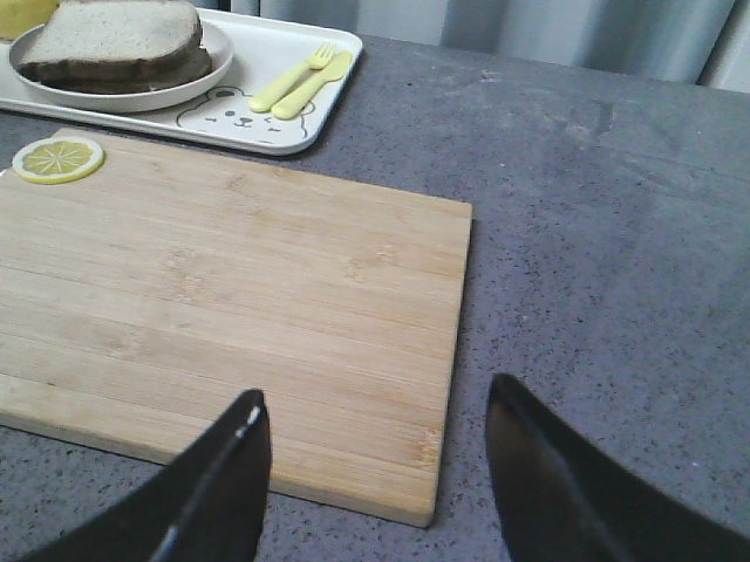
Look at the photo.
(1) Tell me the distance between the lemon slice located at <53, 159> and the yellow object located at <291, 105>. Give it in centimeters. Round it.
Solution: 21 centimeters
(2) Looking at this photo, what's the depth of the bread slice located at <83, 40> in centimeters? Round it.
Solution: 50 centimeters
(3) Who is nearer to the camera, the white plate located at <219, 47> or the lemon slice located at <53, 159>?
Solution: The lemon slice
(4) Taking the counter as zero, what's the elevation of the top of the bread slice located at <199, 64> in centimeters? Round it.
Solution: 4 centimeters
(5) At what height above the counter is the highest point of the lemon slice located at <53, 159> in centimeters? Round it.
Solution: 2 centimeters
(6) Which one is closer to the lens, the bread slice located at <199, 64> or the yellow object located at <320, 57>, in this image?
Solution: The bread slice
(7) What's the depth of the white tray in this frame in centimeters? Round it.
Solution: 63 centimeters
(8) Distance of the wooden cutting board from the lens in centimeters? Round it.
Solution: 33 centimeters
